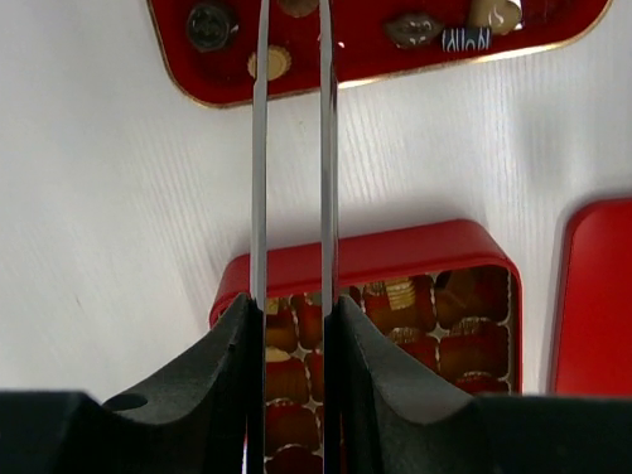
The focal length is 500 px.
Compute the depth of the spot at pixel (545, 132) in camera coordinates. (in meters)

Roughly 0.303 meters from the viewpoint.

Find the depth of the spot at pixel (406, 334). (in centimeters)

30.9 centimeters from the camera.

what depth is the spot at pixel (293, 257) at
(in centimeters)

Around 31.6 centimeters.

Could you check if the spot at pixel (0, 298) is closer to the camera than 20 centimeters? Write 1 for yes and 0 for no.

0

